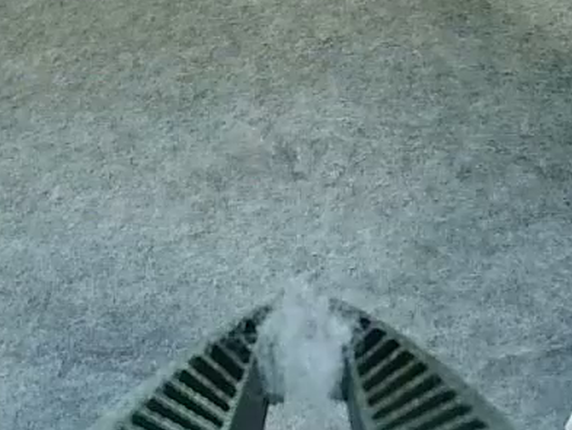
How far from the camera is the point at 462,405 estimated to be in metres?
0.096

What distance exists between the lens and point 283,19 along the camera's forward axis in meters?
0.347

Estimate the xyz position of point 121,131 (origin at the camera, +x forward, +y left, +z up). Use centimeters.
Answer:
(32.5, 8.0, 4.0)

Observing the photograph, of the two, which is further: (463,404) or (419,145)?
(419,145)

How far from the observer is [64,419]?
0.815ft

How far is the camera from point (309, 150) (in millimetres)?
295

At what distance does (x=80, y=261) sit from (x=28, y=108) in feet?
0.347

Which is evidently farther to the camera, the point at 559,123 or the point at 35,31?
the point at 35,31

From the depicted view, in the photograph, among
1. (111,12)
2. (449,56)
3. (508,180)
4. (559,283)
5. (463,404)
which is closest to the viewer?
(463,404)

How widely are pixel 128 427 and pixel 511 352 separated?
0.551 ft

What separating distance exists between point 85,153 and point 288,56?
11.1cm

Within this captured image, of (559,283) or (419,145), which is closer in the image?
(559,283)

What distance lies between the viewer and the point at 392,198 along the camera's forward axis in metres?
0.272

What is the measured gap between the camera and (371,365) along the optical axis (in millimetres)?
114

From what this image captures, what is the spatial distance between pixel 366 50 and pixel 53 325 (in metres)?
0.191

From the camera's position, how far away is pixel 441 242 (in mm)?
256

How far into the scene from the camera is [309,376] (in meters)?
0.120

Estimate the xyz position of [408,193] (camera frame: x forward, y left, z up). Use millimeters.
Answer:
(272, -51, 9)

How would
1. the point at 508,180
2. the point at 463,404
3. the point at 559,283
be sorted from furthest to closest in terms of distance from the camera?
the point at 508,180 → the point at 559,283 → the point at 463,404

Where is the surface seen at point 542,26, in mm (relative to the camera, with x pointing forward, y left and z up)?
(309, -121, 88)

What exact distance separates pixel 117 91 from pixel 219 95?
5.6 centimetres

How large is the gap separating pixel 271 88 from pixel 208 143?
42mm

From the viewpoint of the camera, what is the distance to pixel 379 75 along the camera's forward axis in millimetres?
312
